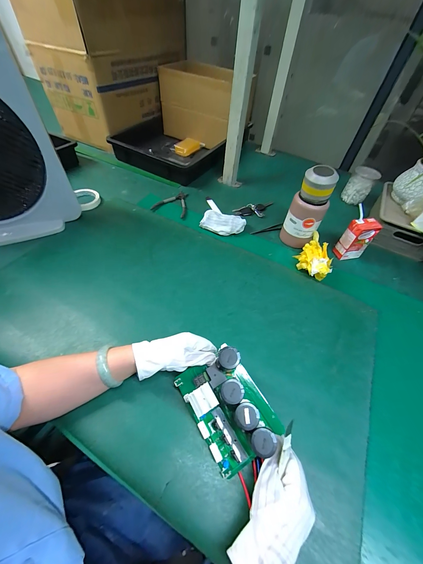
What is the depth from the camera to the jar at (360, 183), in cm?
79.4
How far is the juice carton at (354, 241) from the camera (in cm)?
60.4
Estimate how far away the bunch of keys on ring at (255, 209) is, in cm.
74.0
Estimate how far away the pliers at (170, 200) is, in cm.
72.6
